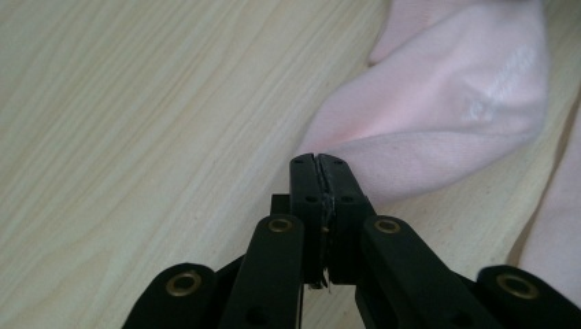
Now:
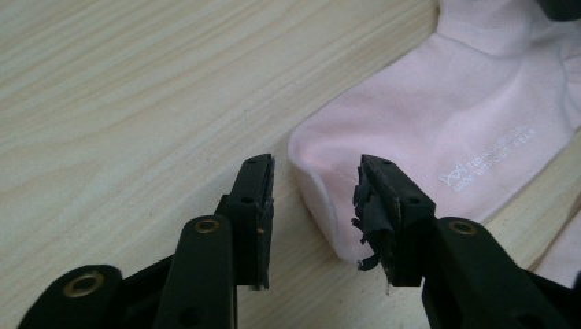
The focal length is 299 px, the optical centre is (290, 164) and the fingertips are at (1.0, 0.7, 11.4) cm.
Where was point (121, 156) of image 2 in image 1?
[124, 238]
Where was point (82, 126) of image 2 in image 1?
[87, 222]
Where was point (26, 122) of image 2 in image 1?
[45, 233]
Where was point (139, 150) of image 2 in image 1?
[137, 228]
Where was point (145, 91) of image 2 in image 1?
[127, 173]
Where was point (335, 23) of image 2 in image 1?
[271, 49]
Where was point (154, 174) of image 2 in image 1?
[155, 245]
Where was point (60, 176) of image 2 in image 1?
[83, 270]
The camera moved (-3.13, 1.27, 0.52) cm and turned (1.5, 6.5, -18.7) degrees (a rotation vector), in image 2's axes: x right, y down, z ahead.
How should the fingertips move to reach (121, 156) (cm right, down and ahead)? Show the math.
Same point in image 1: (124, 238)
Lens distortion: small
Without the rotation = (124, 238) rotated by (-1.5, -6.5, 18.7) degrees = (58, 184)
Parallax in x = 58 − 121 = -63 px
Pixels from centre = 58 − 290 = -232 px
Depth = (focal length × move right − pixels from centre × move ahead) / parallax = (299 × (-3.13) − (-232) × 0.52) / (-63) = (-935.87 − (-120.64)) / (-63) = -815.23 / (-63) = 12.9 cm
Right of the camera = (x − centre x) × depth / focal length = (121 − 290) × 12.9 / 299 = -7.3 cm
Down from the camera = (y − centre y) × depth / focal length = (156 − 164) × 12.9 / 299 = -0.3 cm
From the fingertips = (right, down, depth) − fingertips = (-7.3, -0.3, 12.9) − (1.0, 0.7, 11.4) = (-8.3, -1.0, 1.5) cm
Between the fingers? no
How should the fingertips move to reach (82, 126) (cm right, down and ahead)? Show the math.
Same point in image 1: (87, 222)
Lens distortion: small
Without the rotation = (87, 222) rotated by (-1.5, -6.5, 18.7) degrees = (23, 155)
Parallax in x = 23 − 82 = -59 px
Pixels from centre = 23 − 290 = -267 px
Depth = (focal length × move right − pixels from centre × move ahead) / parallax = (299 × (-3.13) − (-267) × 0.52) / (-59) = (-935.87 − (-138.84)) / (-59) = -797.03 / (-59) = 13.5 cm
Right of the camera = (x − centre x) × depth / focal length = (82 − 290) × 13.5 / 299 = -9.4 cm
Down from the camera = (y − centre y) × depth / focal length = (126 − 164) × 13.5 / 299 = -1.7 cm
From the fingertips = (right, down, depth) − fingertips = (-9.4, -1.7, 13.5) − (1.0, 0.7, 11.4) = (-10.4, -2.4, 2.1) cm
Between the fingers? no
